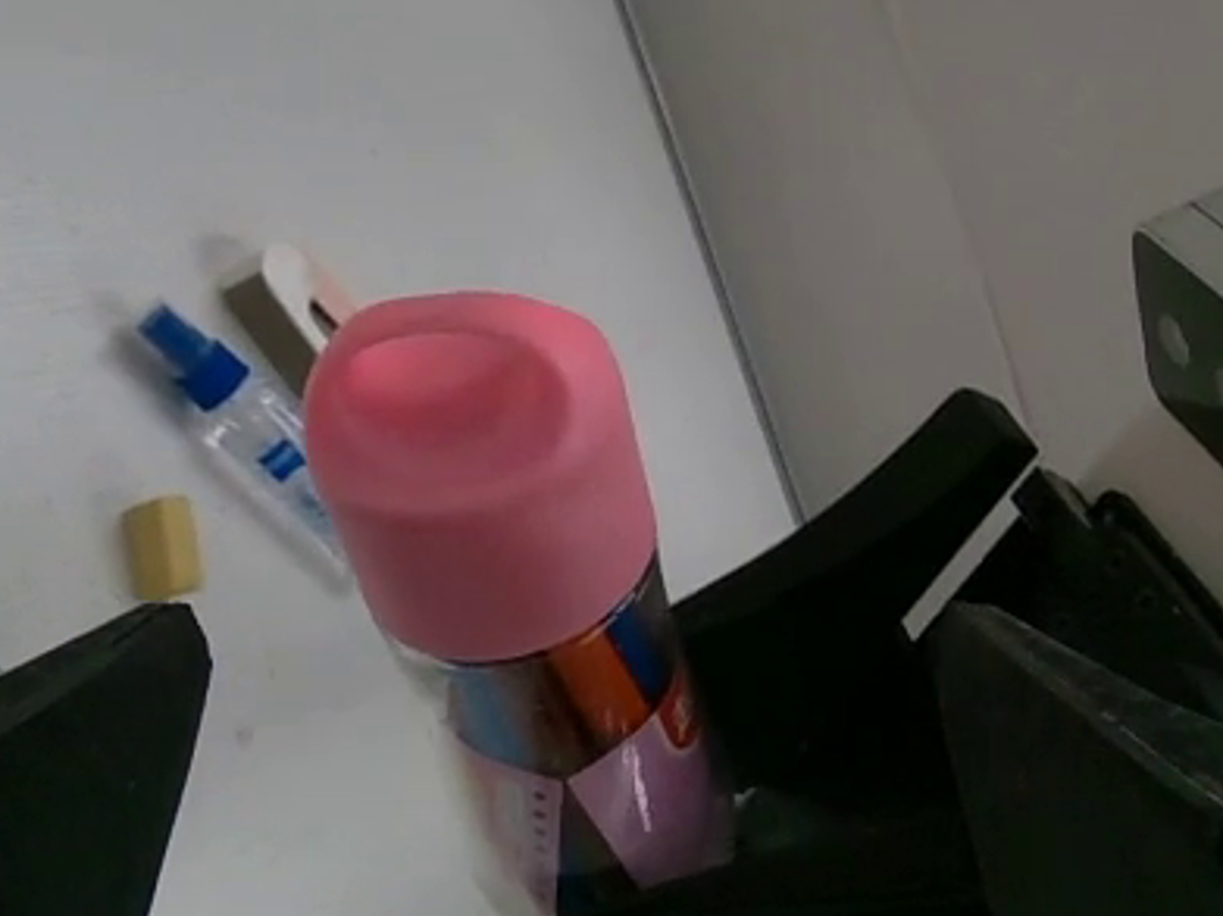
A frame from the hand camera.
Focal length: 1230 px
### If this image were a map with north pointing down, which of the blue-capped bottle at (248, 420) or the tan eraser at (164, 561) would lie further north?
The tan eraser.

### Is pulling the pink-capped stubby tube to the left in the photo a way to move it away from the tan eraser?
No.

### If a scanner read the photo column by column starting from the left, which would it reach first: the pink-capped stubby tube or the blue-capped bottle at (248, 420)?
The blue-capped bottle.

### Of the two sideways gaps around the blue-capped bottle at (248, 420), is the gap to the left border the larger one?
No.

